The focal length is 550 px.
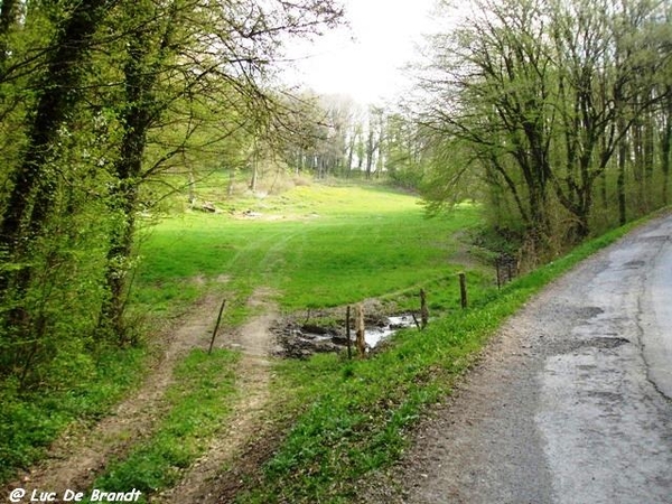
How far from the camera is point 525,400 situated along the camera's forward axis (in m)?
8.34

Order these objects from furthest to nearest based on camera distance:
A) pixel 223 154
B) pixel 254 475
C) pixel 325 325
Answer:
pixel 325 325 → pixel 223 154 → pixel 254 475

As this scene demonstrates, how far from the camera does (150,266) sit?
28078mm

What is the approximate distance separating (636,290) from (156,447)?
44.3ft

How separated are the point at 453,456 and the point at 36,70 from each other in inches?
266

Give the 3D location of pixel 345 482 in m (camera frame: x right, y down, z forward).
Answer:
(0.11, 2.68, 6.37)

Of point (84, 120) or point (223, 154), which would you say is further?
point (223, 154)

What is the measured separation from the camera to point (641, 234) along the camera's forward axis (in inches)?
1062

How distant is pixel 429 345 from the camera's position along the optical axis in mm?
11859

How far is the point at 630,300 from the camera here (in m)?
14.5

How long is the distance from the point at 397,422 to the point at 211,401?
5.50 metres

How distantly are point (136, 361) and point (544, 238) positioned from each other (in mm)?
19999

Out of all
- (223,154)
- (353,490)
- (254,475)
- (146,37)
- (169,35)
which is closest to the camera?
(353,490)

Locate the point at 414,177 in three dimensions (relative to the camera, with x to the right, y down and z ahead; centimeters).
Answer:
(472, -446, 3278)

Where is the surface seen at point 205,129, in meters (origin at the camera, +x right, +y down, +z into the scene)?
(-3.43, -3.23, 14.42)

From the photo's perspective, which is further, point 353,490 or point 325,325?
point 325,325

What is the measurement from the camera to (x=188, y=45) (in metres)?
11.9

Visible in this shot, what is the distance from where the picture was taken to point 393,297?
2438 centimetres

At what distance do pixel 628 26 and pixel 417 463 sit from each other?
29.2m

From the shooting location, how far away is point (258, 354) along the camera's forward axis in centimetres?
1612

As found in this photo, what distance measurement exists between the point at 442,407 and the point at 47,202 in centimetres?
694

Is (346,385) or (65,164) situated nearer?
(65,164)

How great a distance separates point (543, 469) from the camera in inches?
245
